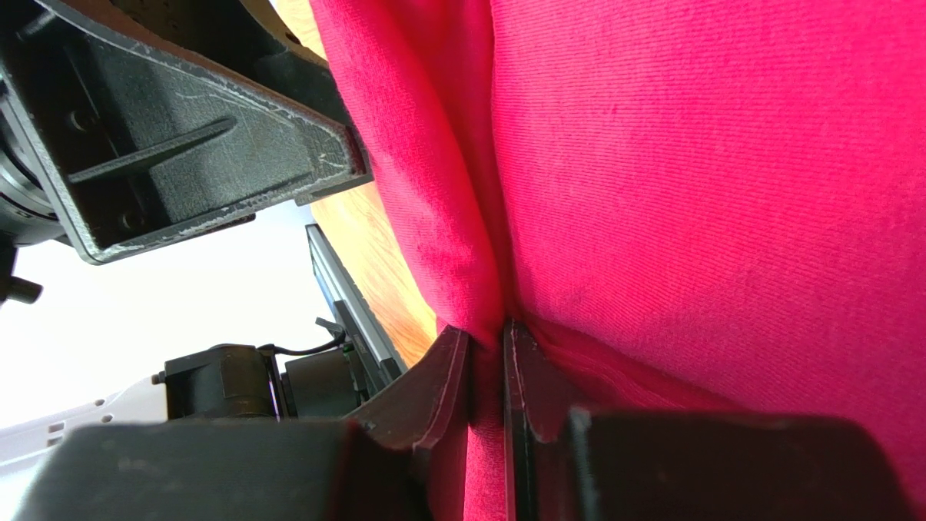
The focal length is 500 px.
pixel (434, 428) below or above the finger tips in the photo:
Below.
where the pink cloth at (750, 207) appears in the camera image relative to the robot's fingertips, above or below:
Above.
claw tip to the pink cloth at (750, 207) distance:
9.0 cm.
